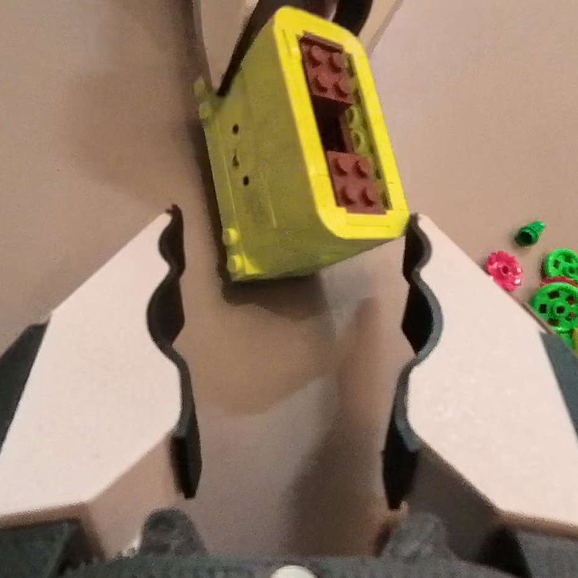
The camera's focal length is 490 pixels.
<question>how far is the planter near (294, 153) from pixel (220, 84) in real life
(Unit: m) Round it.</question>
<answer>Looks like 0.04 meters.</answer>
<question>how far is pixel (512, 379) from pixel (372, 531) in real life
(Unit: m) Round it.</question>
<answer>Looks like 0.09 meters.</answer>
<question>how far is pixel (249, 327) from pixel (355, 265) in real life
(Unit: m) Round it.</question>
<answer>Looks like 0.04 meters.</answer>
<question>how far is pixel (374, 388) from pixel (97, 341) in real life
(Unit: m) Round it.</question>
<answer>Looks like 0.10 meters.</answer>
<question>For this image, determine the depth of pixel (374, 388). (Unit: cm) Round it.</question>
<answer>The camera is 16 centimeters from pixel (374, 388).</answer>
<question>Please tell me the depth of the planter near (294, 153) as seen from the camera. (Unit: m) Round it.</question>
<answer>Estimated at 0.12 meters.</answer>
